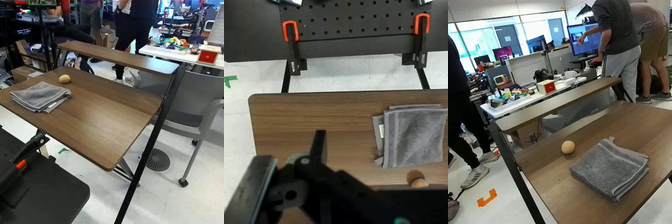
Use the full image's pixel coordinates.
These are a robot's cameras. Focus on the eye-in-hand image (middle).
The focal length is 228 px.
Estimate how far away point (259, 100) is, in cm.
59.3
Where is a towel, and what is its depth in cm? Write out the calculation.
Pixel: (416, 136)
Edge pixels: (375, 138), (443, 134)
Size in pixels = sqrt((443 - 375)^2 + (138 - 134)^2) = 68 px
Real size: about 17.5 cm
Depth = focal length * real size / size in pixels = 228 * 17.5 / 68 = 58.7 cm
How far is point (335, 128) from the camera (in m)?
0.62
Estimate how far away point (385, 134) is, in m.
0.61
